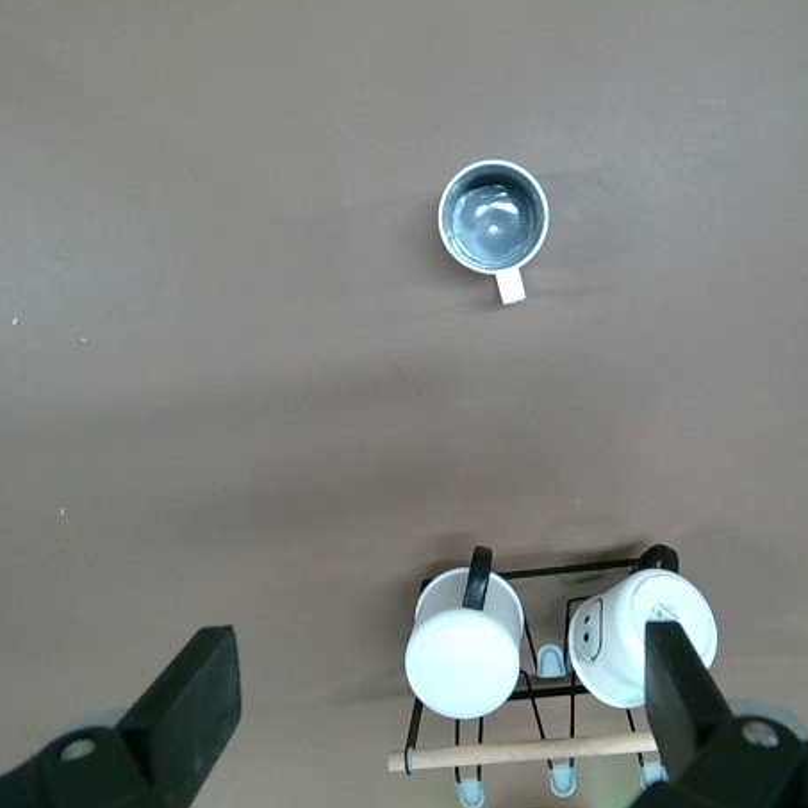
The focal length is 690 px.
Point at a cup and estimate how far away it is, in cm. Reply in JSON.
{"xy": [493, 204], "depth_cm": 56.5}
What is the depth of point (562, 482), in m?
0.63
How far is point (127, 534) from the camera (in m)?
0.65
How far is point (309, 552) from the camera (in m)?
0.65
